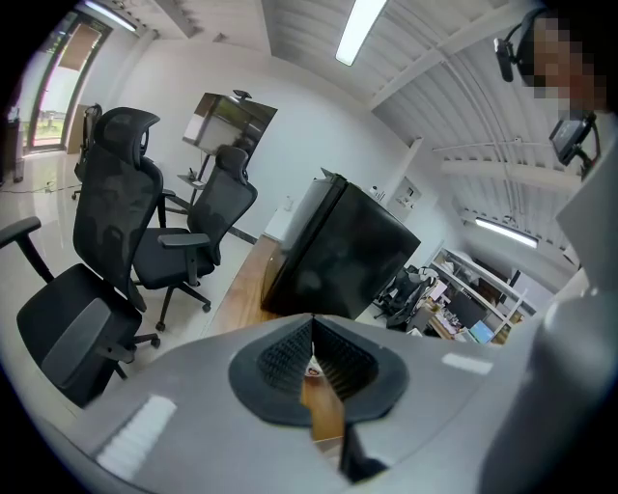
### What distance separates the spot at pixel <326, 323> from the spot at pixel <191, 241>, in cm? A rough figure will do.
70cm

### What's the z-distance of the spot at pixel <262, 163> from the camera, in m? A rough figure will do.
The depth is 1.73m.

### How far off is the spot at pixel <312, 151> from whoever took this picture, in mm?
Around 1750mm.

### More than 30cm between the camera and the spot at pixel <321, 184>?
yes

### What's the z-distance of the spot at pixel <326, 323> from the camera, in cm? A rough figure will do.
The spot at pixel <326, 323> sits about 9cm away.

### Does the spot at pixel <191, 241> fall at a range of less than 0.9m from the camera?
yes

